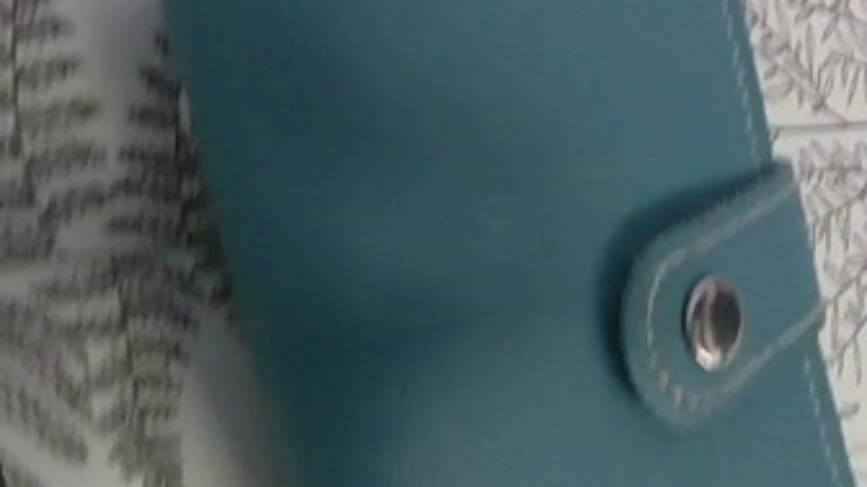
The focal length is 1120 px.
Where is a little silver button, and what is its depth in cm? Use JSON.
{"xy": [710, 310], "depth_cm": 12.5}
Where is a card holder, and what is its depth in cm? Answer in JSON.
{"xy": [504, 191], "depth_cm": 11.4}
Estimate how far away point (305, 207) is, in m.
0.10
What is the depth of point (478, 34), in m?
0.11
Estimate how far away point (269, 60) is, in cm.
10.2
